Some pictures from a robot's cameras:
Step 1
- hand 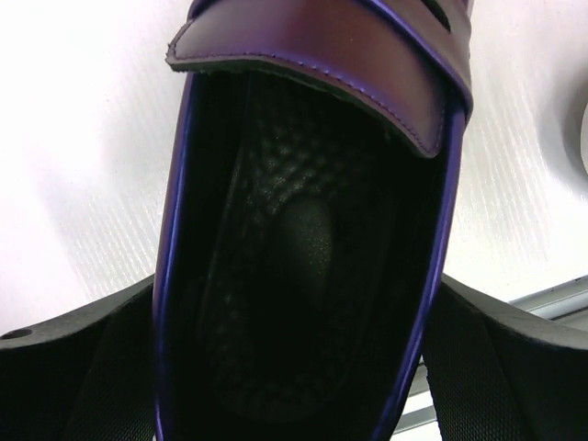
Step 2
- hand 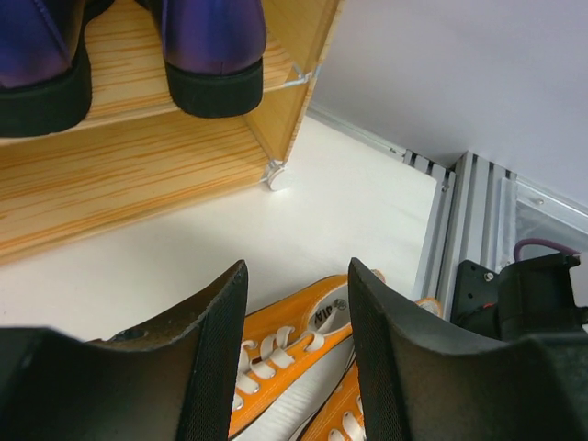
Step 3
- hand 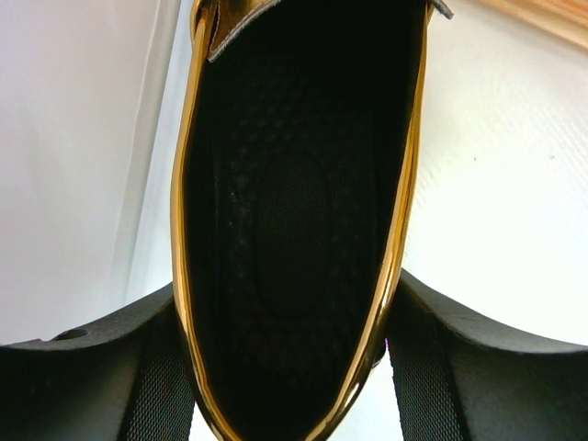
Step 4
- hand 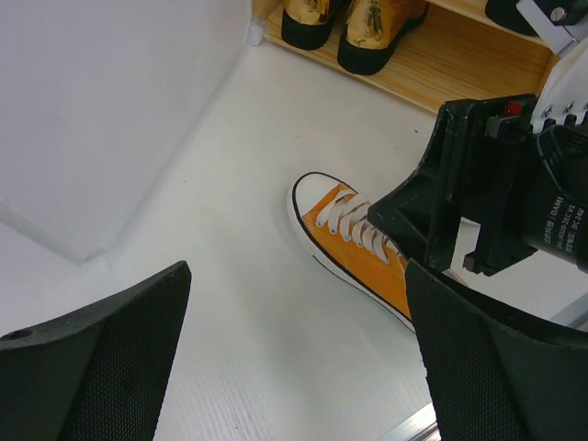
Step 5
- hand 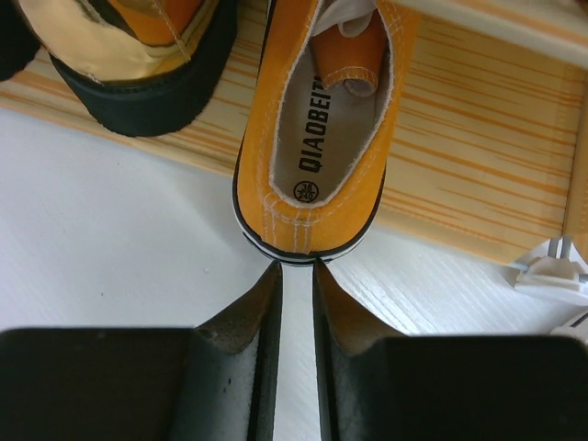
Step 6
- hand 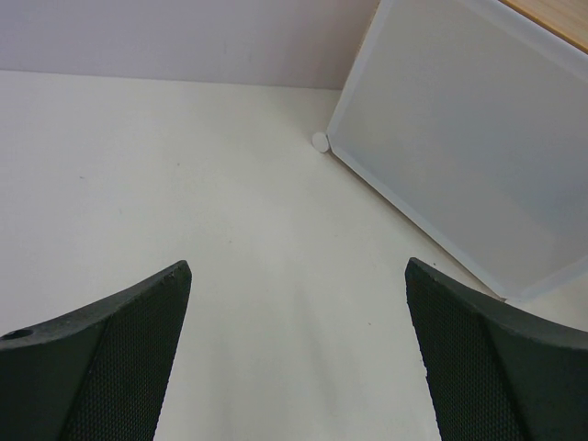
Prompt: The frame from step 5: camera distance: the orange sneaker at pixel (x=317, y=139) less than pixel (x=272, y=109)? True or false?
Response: False.

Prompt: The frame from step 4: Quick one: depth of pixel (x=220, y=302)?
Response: 39.1 centimetres.

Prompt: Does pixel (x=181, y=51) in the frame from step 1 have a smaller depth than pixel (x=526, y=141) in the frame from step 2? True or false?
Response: True.

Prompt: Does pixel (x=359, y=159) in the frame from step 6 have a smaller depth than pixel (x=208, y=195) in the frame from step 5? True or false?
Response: False.

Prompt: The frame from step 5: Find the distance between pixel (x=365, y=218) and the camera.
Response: 13.0 centimetres.

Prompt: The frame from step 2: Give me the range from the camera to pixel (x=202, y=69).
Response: 24.1 centimetres.

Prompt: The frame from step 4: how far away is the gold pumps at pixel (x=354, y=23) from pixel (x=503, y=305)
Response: 45.6 centimetres.

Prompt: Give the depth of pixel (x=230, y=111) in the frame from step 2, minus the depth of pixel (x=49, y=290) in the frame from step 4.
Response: -12.0 centimetres.

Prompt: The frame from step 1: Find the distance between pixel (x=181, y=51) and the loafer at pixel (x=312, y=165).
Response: 6.2 centimetres.

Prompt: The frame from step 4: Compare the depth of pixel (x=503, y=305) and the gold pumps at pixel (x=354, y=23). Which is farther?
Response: The gold pumps at pixel (x=354, y=23).

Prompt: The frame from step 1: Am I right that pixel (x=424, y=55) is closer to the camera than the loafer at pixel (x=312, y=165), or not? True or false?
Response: True.

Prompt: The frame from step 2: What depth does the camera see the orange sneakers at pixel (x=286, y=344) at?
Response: 28.8 centimetres.

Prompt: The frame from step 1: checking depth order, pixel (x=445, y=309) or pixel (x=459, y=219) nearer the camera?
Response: Pixel (x=445, y=309).

